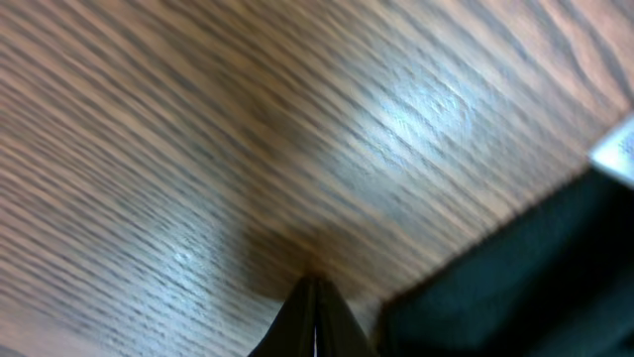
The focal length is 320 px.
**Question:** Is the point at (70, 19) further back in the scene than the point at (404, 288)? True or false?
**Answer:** False.

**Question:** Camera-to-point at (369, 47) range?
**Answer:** 8 cm.

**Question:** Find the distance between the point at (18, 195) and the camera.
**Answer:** 9 cm.

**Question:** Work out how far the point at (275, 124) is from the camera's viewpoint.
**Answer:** 9 cm.

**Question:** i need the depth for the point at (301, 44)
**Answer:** 8 cm.

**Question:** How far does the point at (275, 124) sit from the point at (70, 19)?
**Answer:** 6 cm.

